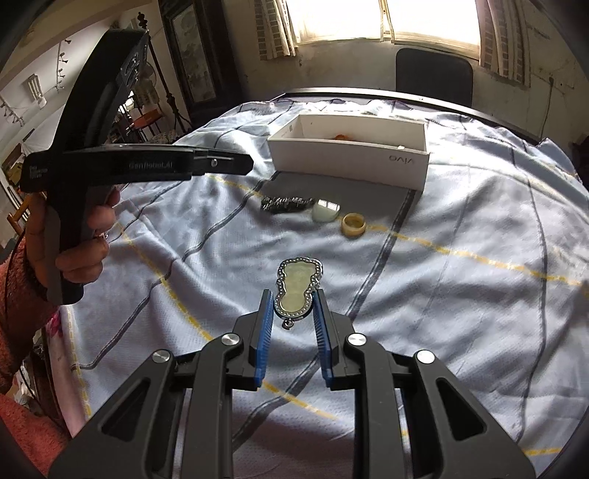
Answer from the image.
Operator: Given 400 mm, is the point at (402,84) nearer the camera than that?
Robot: No
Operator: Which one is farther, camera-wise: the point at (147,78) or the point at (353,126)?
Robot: point at (147,78)
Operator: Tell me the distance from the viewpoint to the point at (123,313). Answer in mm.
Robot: 180
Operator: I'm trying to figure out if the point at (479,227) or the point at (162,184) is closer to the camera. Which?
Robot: point at (479,227)
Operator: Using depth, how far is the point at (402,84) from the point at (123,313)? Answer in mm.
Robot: 1371
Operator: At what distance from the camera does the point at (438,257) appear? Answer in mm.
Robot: 156
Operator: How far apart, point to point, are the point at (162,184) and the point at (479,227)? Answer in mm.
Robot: 449
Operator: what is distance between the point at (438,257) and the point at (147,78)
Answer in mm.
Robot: 2610
